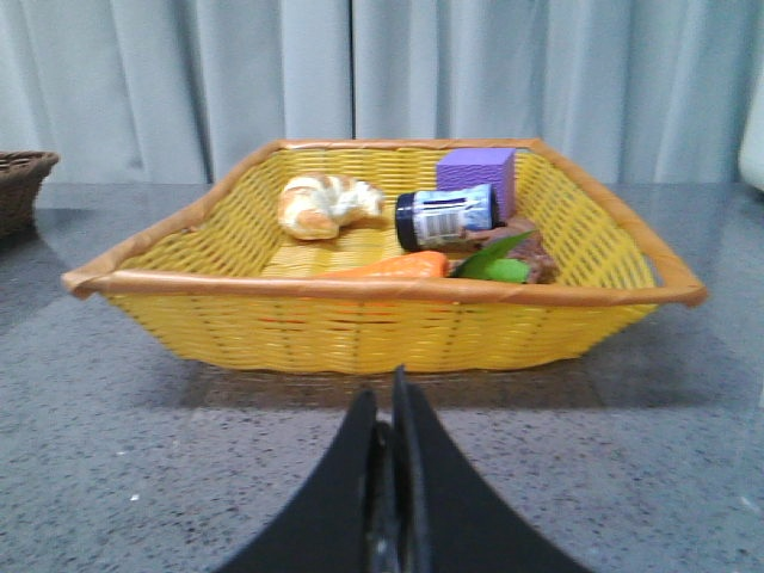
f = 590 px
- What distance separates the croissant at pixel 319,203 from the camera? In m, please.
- 0.498 m
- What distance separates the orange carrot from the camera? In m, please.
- 0.340 m
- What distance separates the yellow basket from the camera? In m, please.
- 0.260 m
